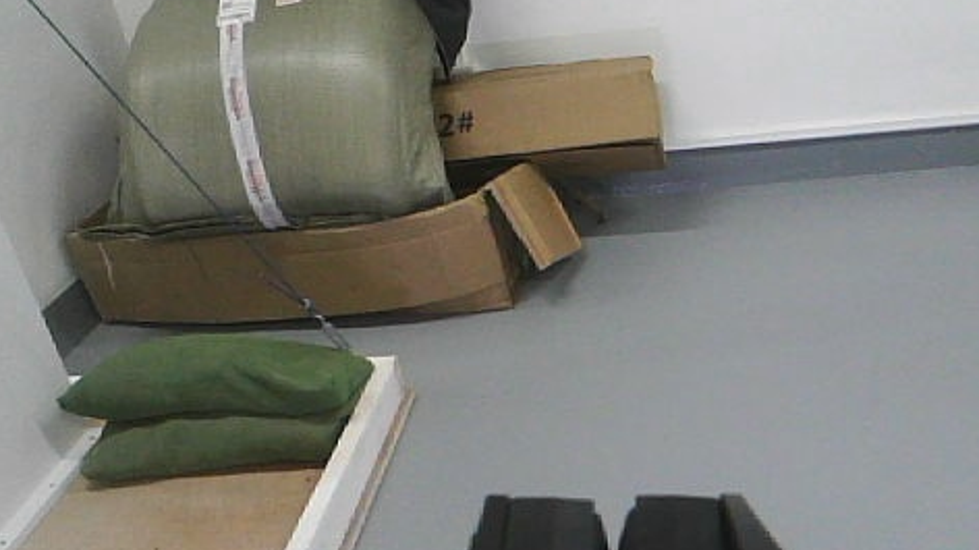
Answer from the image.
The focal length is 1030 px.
### Does the green sack at column 214, row 372 measure less than 0.75 feet from side to side?
yep

